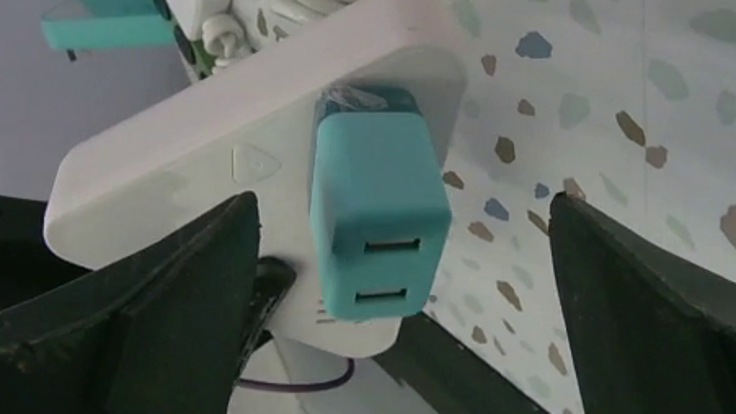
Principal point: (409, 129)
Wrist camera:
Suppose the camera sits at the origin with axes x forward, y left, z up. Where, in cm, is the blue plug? 13.5, 0.6, -1.7
